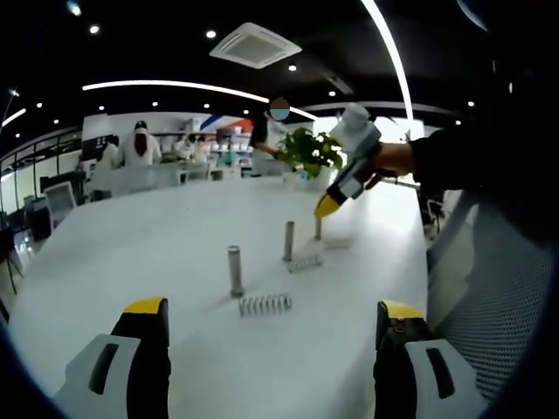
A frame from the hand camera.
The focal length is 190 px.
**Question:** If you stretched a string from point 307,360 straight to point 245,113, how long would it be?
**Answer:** 547.0 cm

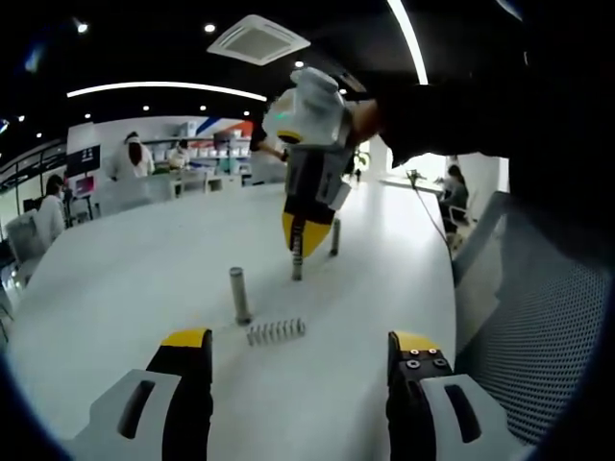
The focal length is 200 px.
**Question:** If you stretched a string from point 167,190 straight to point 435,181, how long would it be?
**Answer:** 427.2 cm

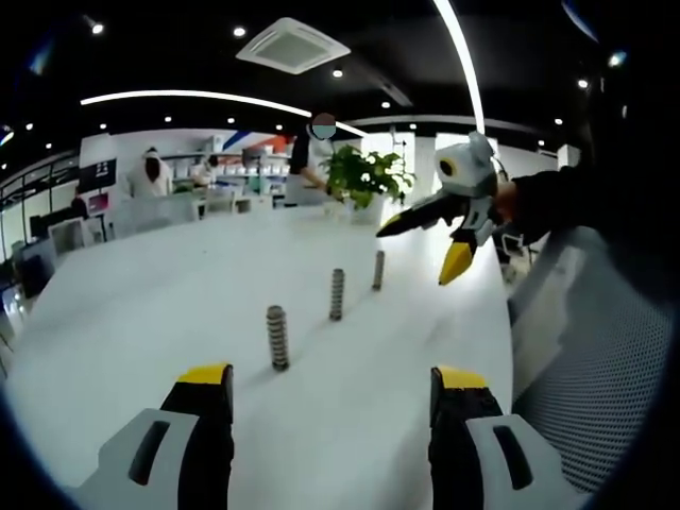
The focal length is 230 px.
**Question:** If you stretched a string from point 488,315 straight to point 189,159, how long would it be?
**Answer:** 471.1 cm

